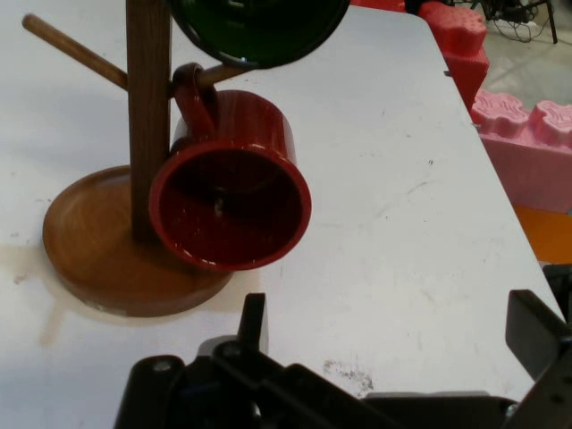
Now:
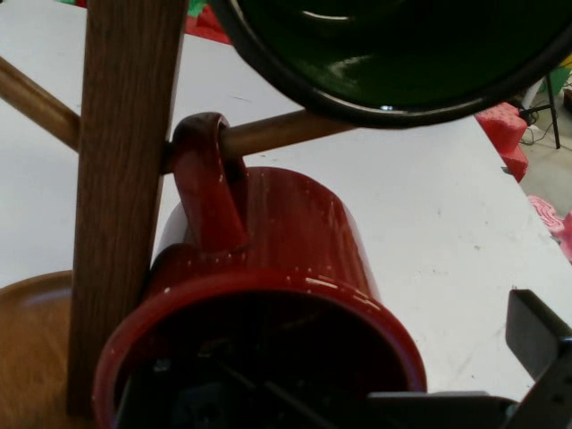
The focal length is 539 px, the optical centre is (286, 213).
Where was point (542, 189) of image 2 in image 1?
[535, 85]
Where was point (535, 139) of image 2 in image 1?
[533, 36]
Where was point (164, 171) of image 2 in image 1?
[170, 96]
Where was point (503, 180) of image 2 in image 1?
[444, 82]
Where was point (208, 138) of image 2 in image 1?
[189, 77]
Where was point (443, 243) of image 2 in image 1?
[382, 135]
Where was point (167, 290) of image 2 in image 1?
[178, 152]
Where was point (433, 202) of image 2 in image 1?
[379, 105]
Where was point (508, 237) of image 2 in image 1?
[436, 126]
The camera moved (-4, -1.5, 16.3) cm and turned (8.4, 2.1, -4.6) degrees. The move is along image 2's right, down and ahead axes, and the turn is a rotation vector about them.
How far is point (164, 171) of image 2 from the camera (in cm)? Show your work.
In image 1: (170, 96)
Lens distortion: small
Without the rotation = (170, 96) rotated by (-8.4, -2.1, 4.6) degrees = (158, 167)
Shift in x = 158 − 164 = -6 px, too small to triangulate
Estimated depth ≈ 16.2 cm
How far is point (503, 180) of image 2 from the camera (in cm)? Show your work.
In image 1: (444, 82)
Lens distortion: small
Without the rotation = (444, 82) rotated by (-8.4, -2.1, 4.6) degrees = (426, 176)
Shift in x = 426 − 503 = -77 px
Pixels from centre = 426 − 286 = 140 px
Depth = (focal length × move right − pixels from centre × move ahead) / shift = (539 × (-4) − 140 × 16.3) / (-77) = (-2156 − 2282) / (-77) = -4438 / (-77) = 57.6 cm
